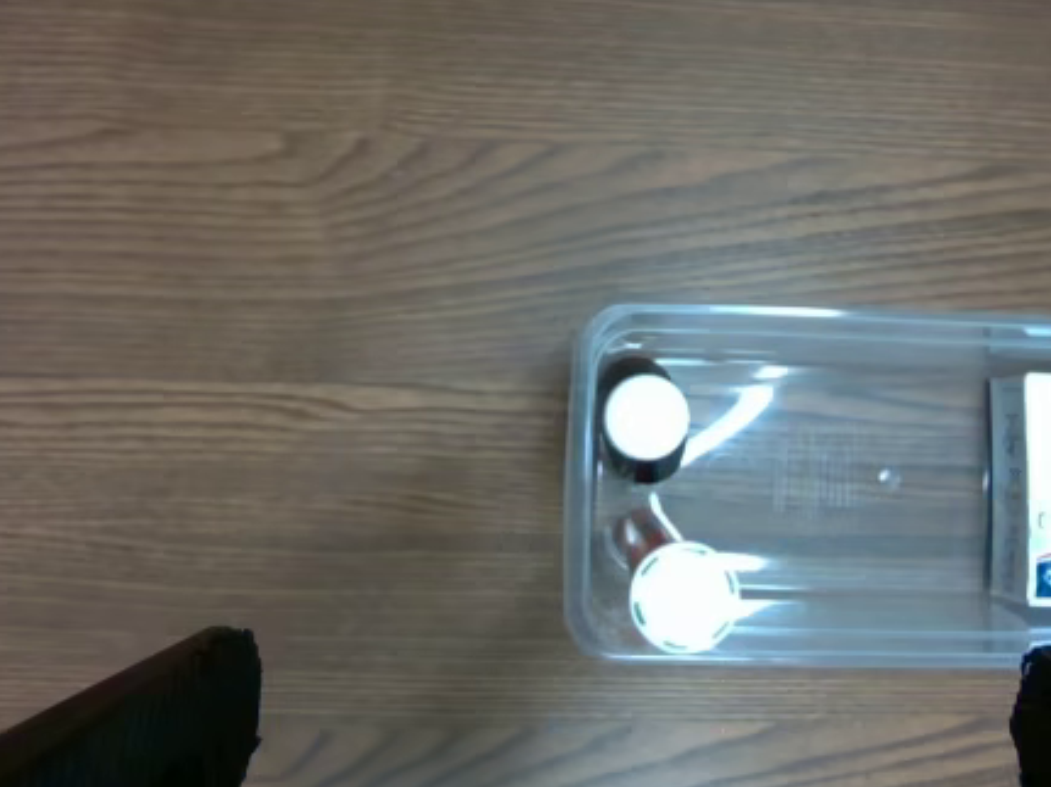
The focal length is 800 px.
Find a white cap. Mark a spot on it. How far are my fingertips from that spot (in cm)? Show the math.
Where the fingertips would meet: pixel (629, 675), depth ≈ 9.5 cm
White cap: pixel (684, 578), depth ≈ 24.3 cm
Ahead = object depth − fingertip depth = 24.3 − 9.5 = 14.8 cm
Right of the fingertips ≈ 1.5 cm
Down from the fingertips ≈ 2.3 cm
Total distance = √(ahead² + right² + down²) = √(14.8² + 1.5² + 2.3²) = 15.1 cm
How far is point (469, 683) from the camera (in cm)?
37.2
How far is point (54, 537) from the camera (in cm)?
35.9
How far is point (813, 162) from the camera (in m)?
0.405
